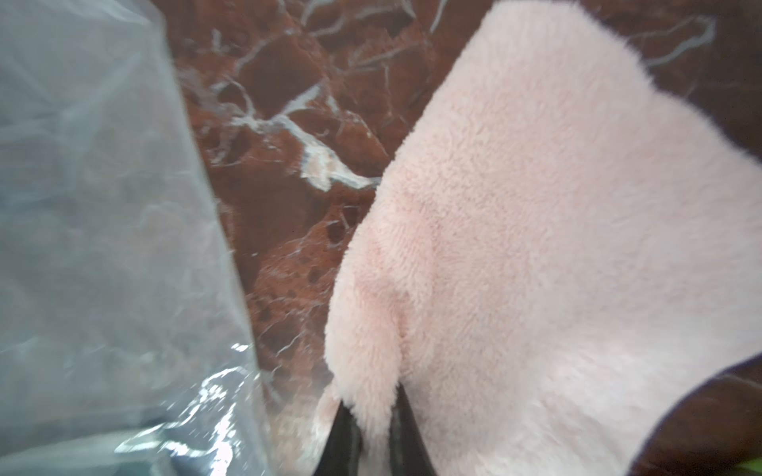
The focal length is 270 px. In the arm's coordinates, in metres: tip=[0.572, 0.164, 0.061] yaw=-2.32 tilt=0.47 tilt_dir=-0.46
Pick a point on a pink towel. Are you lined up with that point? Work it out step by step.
Pink towel: at (607, 217)
Where the gripper would land: (375, 392)
Offset right in the image ≈ 0.099 m
Offset up in the image ≈ 0.061 m
Image right, in the arm's axes = (cos(yaw), sin(yaw)) = (cos(-2.32), sin(-2.32)) = (-0.681, -0.732)
Image up, in the arm's axes = (-sin(yaw), cos(yaw)) = (0.732, -0.681)
Move = offset right × image right + offset up × image up = 0.099 × (-0.681, -0.732) + 0.061 × (0.732, -0.681) = (-0.023, -0.114) m
Goal = tip + move = (0.572, 0.164) + (-0.023, -0.114) = (0.549, 0.050) m
Distance to move = √((-0.023)² + (-0.114)²) = 0.116 m
Lined up (within 0.02 m)? 0.116 ≥ 0.02, so no
